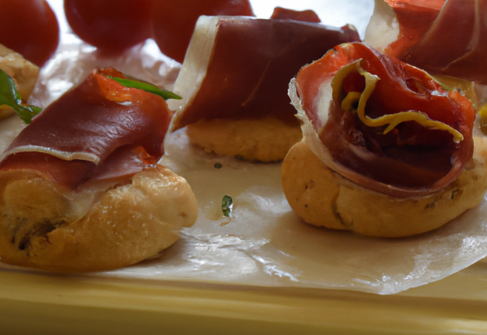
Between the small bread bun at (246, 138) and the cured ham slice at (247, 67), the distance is 22 mm.
